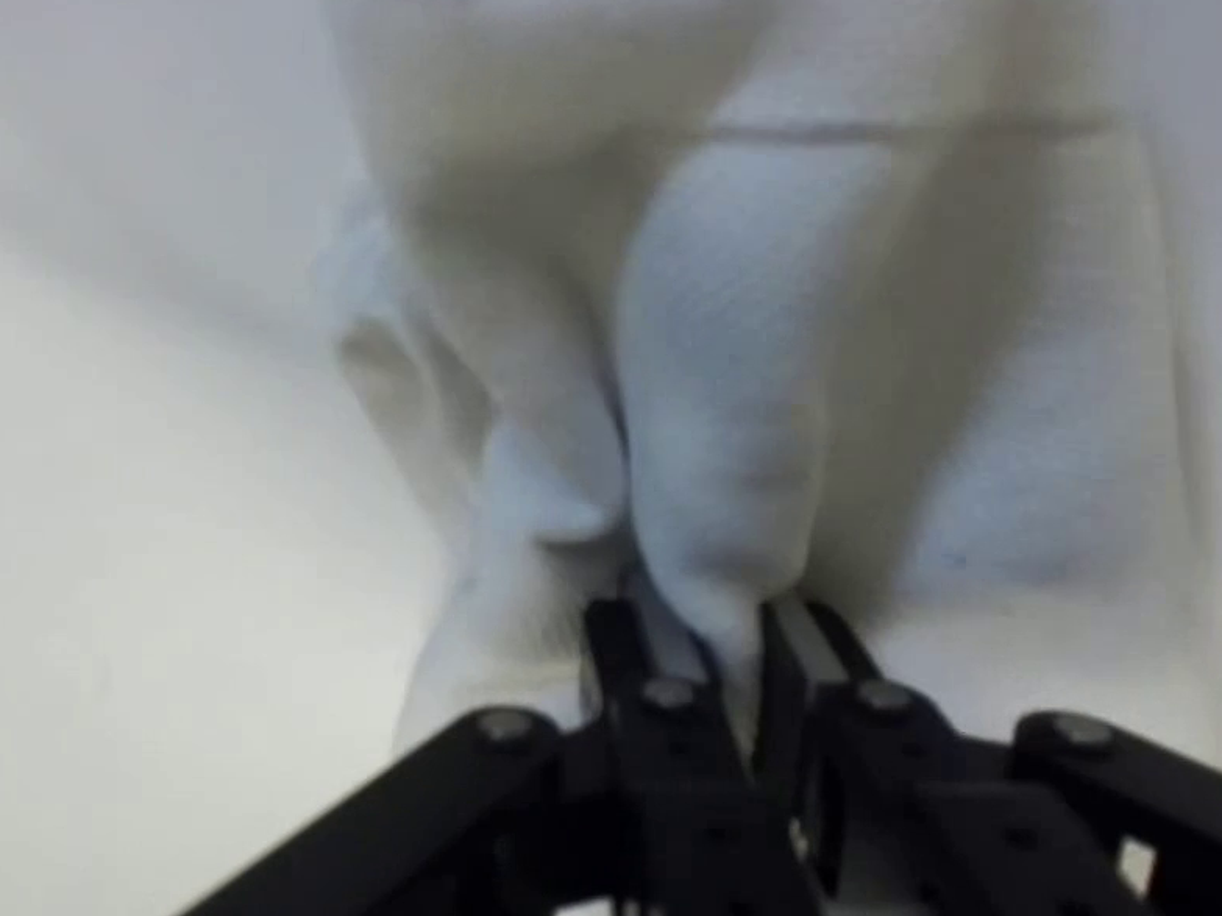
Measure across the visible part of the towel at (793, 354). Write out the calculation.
Physical size: about 11.8 cm
Edges: (339, 354), (1172, 354)
Size in pixels = 1172 - 339 = 833 px
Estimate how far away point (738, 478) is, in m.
0.155
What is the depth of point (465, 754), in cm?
11.5
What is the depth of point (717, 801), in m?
0.102
